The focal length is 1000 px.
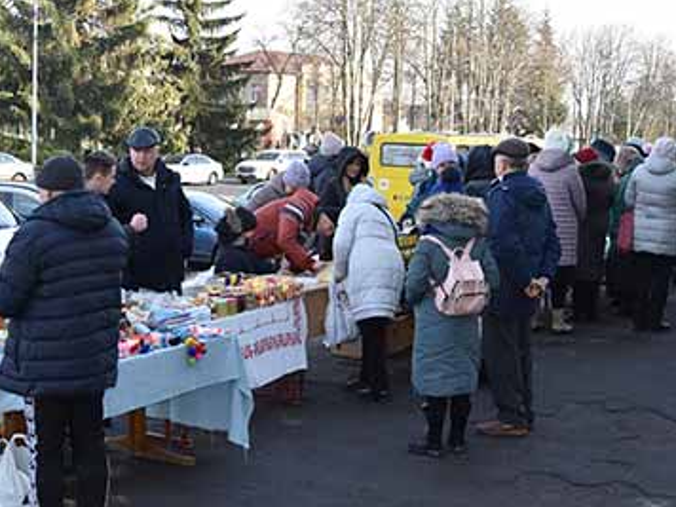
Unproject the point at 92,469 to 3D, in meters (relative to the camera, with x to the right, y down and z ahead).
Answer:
(-1.13, 0.99, 4.56)

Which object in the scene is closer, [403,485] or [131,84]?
[403,485]

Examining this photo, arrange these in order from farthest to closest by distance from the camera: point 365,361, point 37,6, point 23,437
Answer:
point 37,6 > point 365,361 > point 23,437

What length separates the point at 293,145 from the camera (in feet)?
243

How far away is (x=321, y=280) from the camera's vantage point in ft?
27.5

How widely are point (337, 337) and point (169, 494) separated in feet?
8.12

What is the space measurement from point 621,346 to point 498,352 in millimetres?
3632

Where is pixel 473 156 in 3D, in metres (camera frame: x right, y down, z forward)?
(1.23, -0.88, 9.17)

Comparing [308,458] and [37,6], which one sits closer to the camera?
[308,458]

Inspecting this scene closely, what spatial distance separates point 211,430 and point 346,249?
1.88 meters

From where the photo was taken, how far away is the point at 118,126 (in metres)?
42.5

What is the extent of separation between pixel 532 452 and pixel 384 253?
5.86 feet

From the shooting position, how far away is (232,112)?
166 feet

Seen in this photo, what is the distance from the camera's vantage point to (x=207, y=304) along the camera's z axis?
6693 mm

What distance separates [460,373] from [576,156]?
561 centimetres

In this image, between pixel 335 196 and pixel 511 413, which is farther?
pixel 335 196

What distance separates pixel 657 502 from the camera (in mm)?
5795

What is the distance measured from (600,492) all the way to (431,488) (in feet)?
3.20

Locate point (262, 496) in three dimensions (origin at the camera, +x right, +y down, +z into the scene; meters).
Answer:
(-0.42, 1.37, 5.68)

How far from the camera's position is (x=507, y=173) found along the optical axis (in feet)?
22.6

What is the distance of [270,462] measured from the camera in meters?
6.29

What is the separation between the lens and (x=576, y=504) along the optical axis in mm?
5721

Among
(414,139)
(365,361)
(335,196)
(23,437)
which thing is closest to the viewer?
(23,437)
